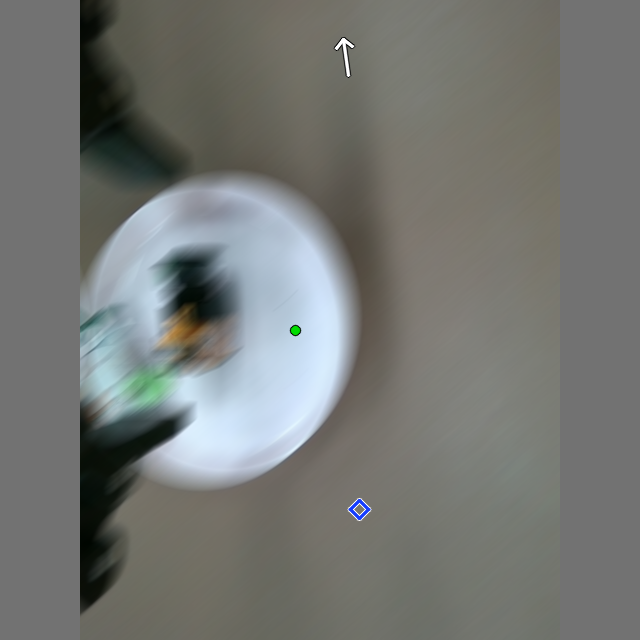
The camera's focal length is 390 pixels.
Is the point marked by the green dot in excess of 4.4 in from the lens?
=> yep
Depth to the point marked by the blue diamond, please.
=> roughly 9.0 in
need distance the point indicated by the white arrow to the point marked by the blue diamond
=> roughly 11.5 in
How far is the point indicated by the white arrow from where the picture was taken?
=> roughly 9.6 in
